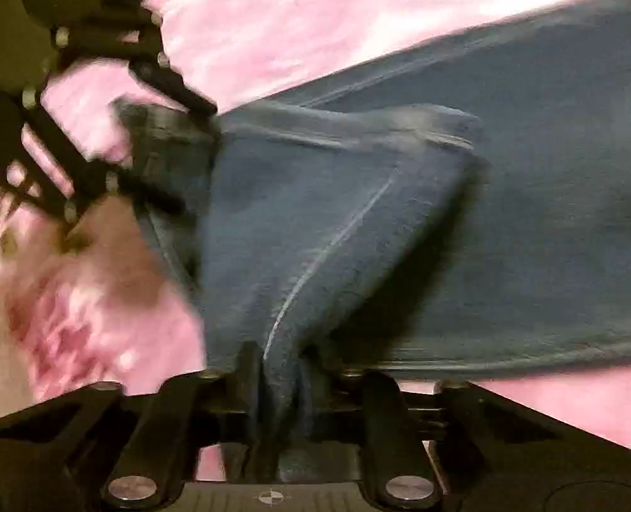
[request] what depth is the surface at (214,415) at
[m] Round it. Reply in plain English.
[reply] The z-distance from the camera to the surface at (214,415) is 0.08 m.
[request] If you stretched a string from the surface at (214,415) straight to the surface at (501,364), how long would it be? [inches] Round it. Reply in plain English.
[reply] Going straight from the surface at (214,415) to the surface at (501,364) covers 5 in.
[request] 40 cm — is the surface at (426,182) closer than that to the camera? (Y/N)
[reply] Y
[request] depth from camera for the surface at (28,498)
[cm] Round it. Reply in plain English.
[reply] The surface at (28,498) sits 5 cm from the camera.
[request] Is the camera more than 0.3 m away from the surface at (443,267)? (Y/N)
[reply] N
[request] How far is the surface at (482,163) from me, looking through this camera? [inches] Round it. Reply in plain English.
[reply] The surface at (482,163) lies at roughly 8 in from the camera.
